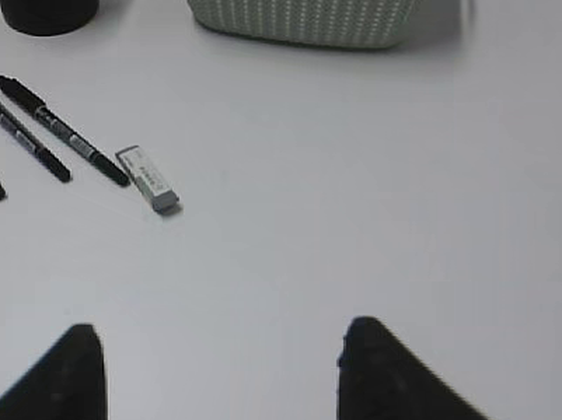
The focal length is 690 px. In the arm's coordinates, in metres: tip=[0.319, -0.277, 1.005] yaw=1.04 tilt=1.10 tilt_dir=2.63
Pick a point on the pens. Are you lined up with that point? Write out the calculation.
Pens: at (13, 132)
Where the gripper would land if lowered vertically: below the image
Error right in the image ≈ -0.140 m
Error up in the image ≈ 0.276 m
Image right, in the arm's axes = (cos(yaw), sin(yaw)) = (cos(1.04), sin(1.04)) = (0.506, 0.862)
Image up, in the arm's axes = (-sin(yaw), cos(yaw)) = (-0.862, 0.506)
Move = error right × image right + error up × image up = -0.140 × (0.506, 0.862) + 0.276 × (-0.862, 0.506) = (-0.309, 0.019) m
New position = tip + move = (0.319, -0.277) + (-0.309, 0.019) = (0.010, -0.258) m
Length of the move = √((-0.309)² + 0.019²) = 0.310 m
Lined up (within 0.02 m)? 0.310 ≥ 0.02, so no
